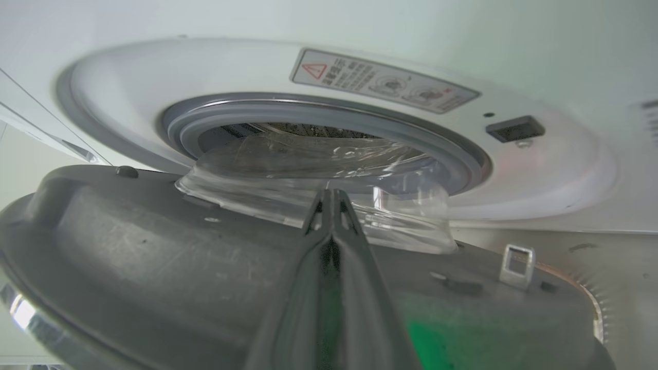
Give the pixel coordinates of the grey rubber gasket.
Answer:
(329,110)

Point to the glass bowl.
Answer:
[309, 174]

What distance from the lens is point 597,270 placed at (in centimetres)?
41.9

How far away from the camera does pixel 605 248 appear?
414 millimetres
